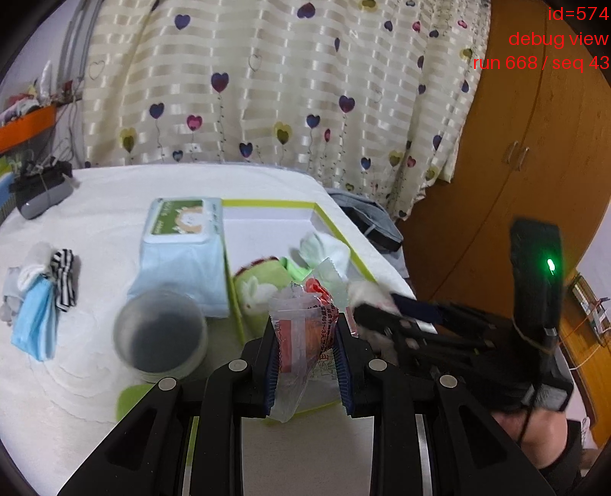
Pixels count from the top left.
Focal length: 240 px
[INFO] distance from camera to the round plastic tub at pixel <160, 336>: 13 cm
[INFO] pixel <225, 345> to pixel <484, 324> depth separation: 5 cm
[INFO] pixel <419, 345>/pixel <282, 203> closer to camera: Pixel <419, 345>
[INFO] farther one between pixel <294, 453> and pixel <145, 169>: Pixel <145, 169>
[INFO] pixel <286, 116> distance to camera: 63 cm
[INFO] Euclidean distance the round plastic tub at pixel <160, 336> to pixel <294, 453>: 13 cm
